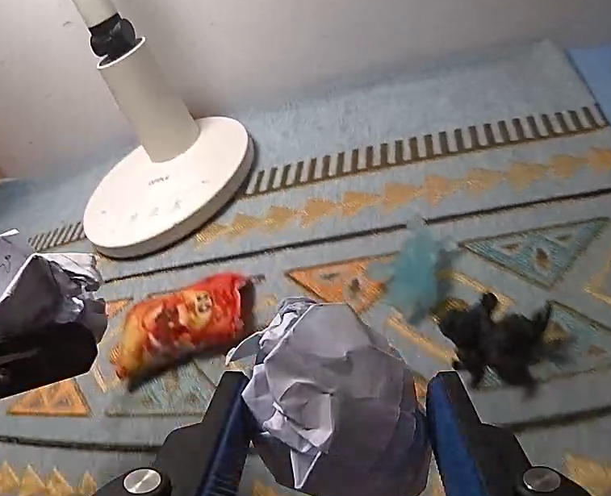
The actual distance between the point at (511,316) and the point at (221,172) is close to 239 millimetres.
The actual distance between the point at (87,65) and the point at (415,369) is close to 412 millimetres.
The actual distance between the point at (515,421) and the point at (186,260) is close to 233 millimetres.
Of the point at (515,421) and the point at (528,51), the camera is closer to the point at (515,421).
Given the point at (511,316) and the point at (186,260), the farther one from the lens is the point at (186,260).
